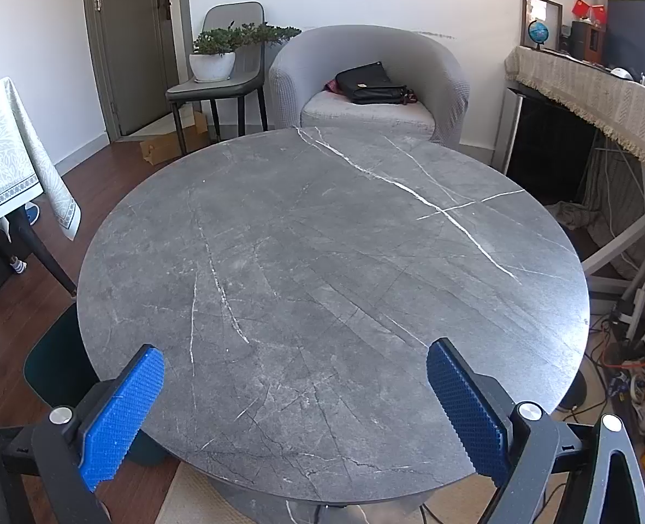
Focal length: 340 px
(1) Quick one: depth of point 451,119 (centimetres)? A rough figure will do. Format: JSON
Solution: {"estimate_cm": 101}
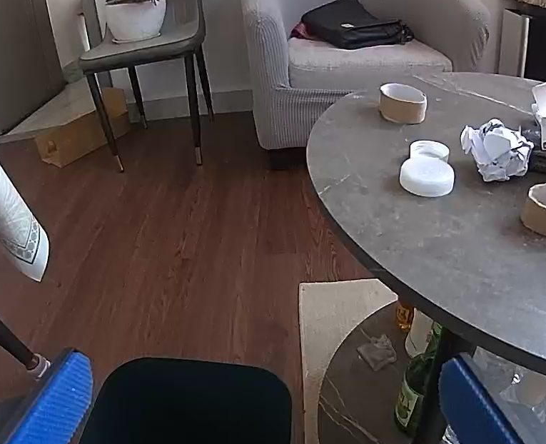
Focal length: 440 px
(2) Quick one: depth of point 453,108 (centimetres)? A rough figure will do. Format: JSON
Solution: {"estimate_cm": 42}
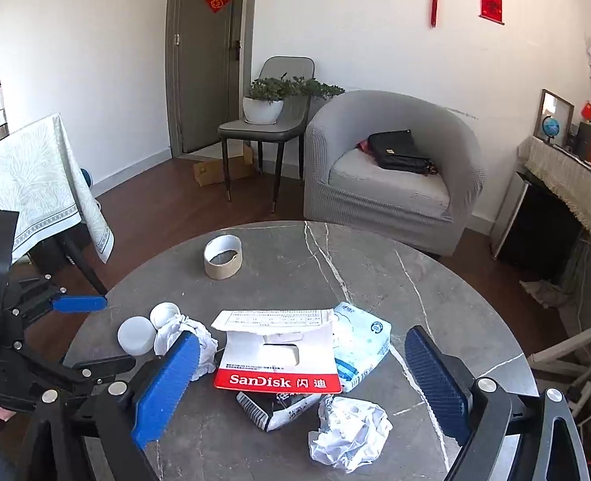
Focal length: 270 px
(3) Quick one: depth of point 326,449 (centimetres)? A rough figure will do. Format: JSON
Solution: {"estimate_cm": 13}
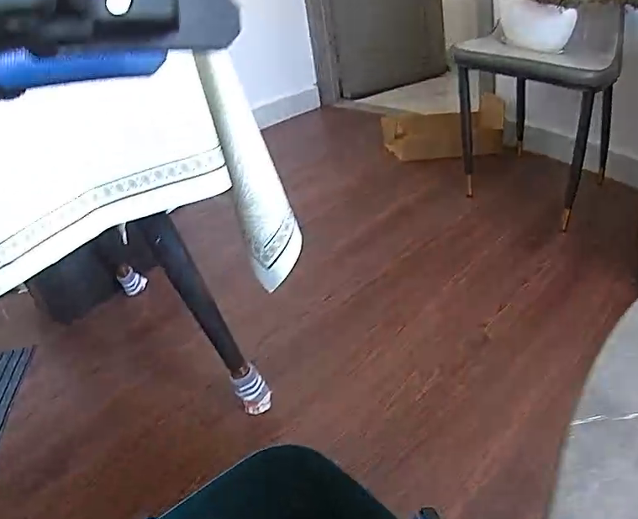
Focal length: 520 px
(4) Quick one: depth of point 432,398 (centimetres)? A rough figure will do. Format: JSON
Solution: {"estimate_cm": 84}
